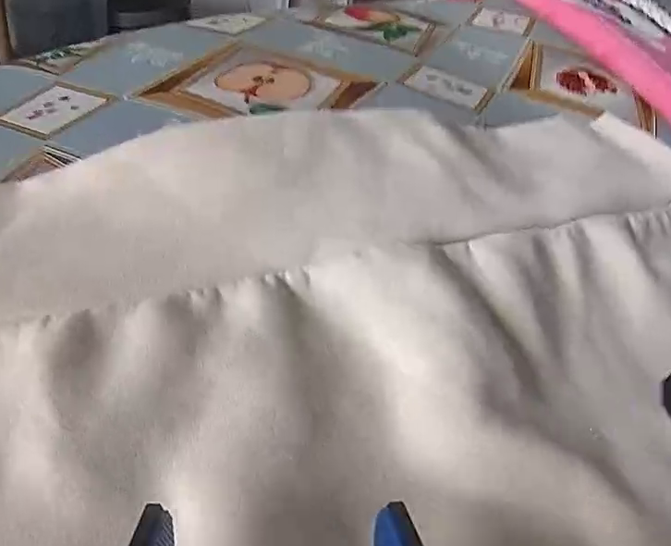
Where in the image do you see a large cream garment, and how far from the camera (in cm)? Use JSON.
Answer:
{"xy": [266, 364], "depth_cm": 17.2}

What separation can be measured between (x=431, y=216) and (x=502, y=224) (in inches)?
1.32

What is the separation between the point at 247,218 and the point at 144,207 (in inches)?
1.65

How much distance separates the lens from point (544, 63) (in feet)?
1.623

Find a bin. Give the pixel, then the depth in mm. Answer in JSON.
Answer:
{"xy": [146, 7], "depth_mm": 1373}

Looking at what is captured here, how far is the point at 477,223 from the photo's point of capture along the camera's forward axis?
233 mm

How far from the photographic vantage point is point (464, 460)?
0.153m

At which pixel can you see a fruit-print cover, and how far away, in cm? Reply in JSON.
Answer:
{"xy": [101, 103], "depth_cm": 35.0}

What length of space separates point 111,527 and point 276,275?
10.5 centimetres

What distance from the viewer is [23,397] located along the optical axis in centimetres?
15.2

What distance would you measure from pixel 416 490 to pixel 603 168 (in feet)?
0.794

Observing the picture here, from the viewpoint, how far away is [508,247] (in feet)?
0.730

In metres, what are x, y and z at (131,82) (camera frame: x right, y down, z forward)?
(-0.140, -0.142, 0.375)

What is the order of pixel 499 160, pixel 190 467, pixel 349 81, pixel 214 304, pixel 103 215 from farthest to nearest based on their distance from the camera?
1. pixel 349 81
2. pixel 499 160
3. pixel 103 215
4. pixel 214 304
5. pixel 190 467

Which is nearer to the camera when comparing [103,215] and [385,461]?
[385,461]

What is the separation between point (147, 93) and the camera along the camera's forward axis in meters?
0.364

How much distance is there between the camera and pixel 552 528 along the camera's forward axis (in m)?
0.137

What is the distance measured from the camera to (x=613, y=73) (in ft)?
1.635

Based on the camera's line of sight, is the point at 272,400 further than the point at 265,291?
No

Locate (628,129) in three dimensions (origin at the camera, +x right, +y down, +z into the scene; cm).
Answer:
(20.8, -11.0, 36.1)
